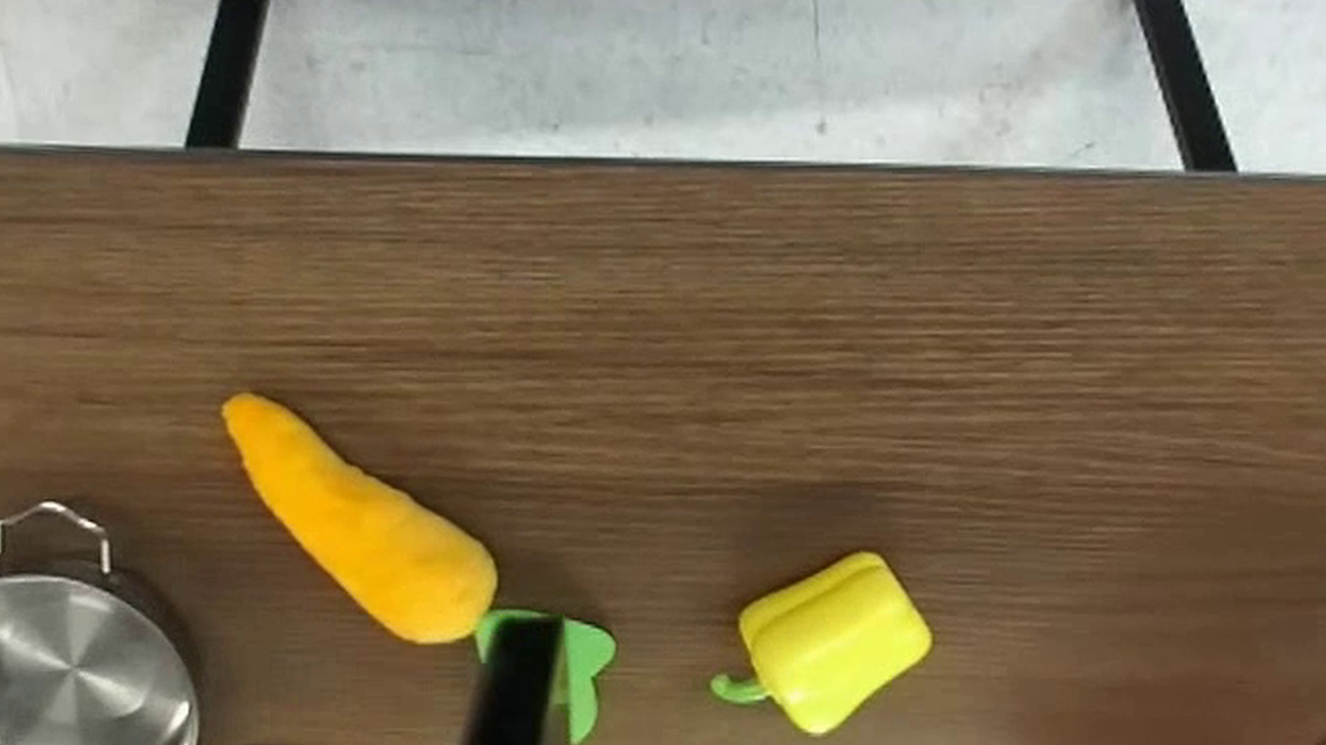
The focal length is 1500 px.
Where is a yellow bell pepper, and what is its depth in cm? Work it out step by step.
Location: (835, 641)
Opposite edges: (778, 591), (853, 711)
Apparent span = sqrt((853 - 778)^2 + (711 - 591)^2) = 142 px
Actual span: about 4.8 cm
Depth = focal length * actual span / apparent span = 1500 * 4.8 / 142 = 50.7 cm
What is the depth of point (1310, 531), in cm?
53.3
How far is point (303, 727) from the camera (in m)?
0.545
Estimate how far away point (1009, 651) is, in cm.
54.6
